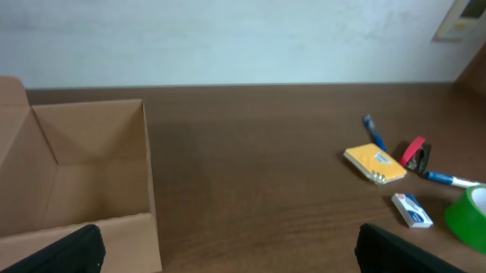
How far to the side of the end effector does the green tape roll lie?
Right 324 millimetres.
Give the along-axis distance from the fingertip plane to the green tape roll.
About 209 millimetres.
